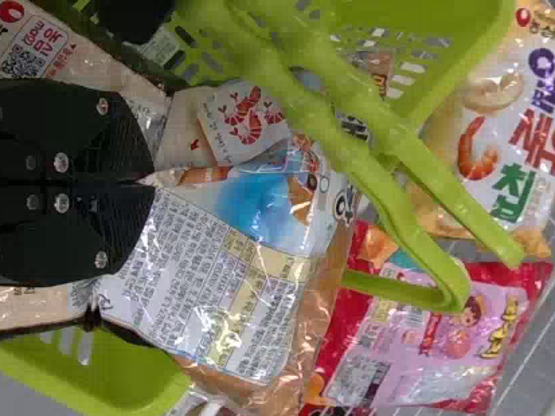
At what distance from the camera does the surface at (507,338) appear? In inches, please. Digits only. 21.0
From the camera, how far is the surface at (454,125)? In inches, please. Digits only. 19.2
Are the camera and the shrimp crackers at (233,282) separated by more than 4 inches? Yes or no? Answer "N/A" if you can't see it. yes
